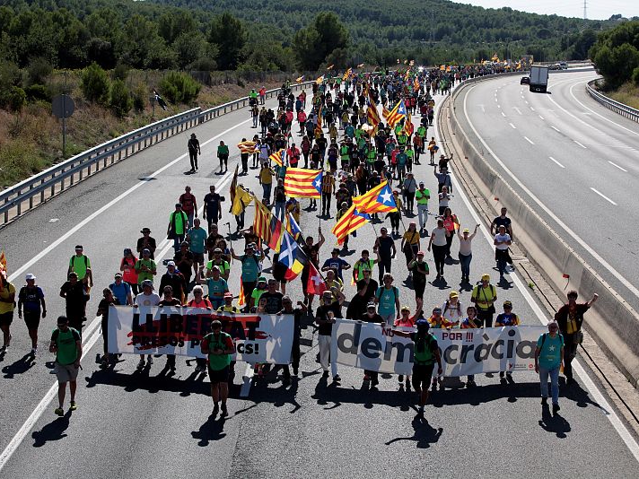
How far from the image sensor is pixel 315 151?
111 feet

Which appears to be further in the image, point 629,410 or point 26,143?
point 26,143

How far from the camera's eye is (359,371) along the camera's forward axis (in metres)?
14.7

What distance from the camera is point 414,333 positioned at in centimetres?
1404

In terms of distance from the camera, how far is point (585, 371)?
14516 mm

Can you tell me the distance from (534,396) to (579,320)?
151cm

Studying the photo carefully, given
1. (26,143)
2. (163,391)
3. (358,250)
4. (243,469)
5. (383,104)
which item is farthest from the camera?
(383,104)

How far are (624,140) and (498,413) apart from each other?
42115 mm

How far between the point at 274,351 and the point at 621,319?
5560 millimetres

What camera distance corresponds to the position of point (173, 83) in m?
59.3

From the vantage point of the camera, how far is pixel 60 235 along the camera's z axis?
23.4 metres

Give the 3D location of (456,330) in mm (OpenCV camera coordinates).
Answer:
(2031, 1352, 14036)

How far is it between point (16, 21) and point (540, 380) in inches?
2827

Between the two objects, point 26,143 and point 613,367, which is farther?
point 26,143

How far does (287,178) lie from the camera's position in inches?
921

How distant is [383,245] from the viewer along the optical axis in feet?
64.5

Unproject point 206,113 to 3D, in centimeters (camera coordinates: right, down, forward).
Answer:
(-627, -702, 5254)

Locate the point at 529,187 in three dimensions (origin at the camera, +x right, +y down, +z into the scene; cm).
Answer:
(743, -185, 3342)

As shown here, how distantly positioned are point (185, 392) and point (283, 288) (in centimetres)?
482

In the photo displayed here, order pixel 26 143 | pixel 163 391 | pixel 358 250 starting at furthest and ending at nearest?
1. pixel 26 143
2. pixel 358 250
3. pixel 163 391

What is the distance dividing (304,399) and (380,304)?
2714mm

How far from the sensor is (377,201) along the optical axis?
70.5 feet

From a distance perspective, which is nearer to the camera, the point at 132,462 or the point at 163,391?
the point at 132,462
